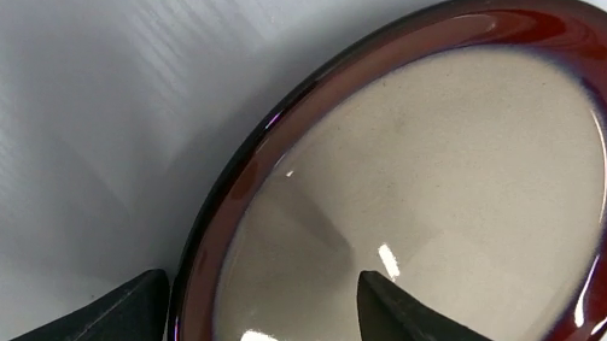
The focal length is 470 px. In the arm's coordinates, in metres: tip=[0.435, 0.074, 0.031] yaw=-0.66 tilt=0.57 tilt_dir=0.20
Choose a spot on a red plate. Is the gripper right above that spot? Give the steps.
Red plate: pixel (442, 194)
Spot straight below the gripper: (259, 273)
Error right in the picture ≈ 0.069 m
Error up in the picture ≈ 0.017 m
Picture right, in the arm's axes = (cos(yaw), sin(yaw)) = (cos(-0.66), sin(-0.66)) = (0.790, -0.613)
Picture up, in the arm's axes = (-sin(yaw), cos(yaw)) = (0.613, 0.790)
Move = error right · picture right + error up · picture up = 0.069 · (0.790, -0.613) + 0.017 · (0.613, 0.790) = (0.065, -0.029) m
Target = tip + move = (0.435, 0.074) + (0.065, -0.029) = (0.500, 0.045) m
Length of the move = √(0.065² + (-0.029)²) = 0.071 m
Lined up (within 0.02 m)? 0.071 ≥ 0.02, so no
